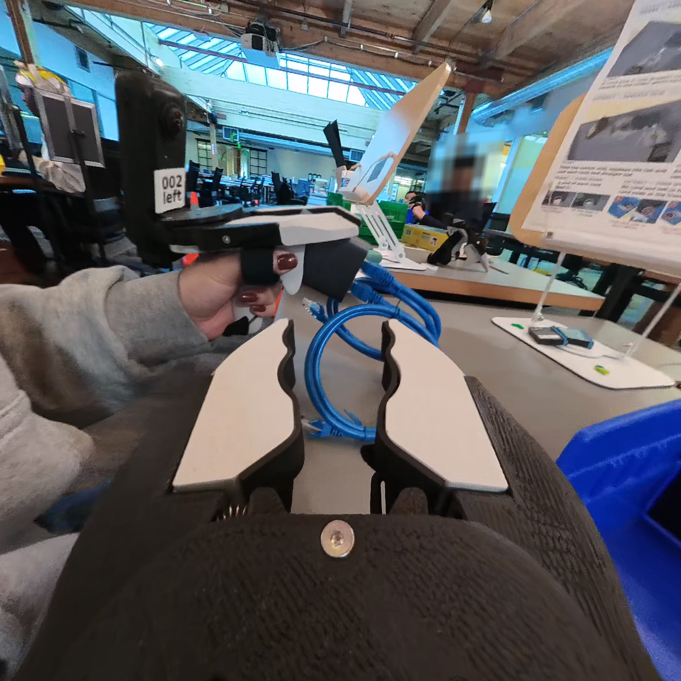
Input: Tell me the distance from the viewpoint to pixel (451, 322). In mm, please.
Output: 517 mm
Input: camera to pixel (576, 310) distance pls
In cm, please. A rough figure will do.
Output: 70 cm
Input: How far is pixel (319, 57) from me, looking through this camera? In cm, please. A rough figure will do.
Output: 477 cm
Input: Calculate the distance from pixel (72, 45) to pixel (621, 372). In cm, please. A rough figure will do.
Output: 861 cm
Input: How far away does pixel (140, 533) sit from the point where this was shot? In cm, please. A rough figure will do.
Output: 5 cm
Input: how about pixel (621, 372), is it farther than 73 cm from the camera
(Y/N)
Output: N
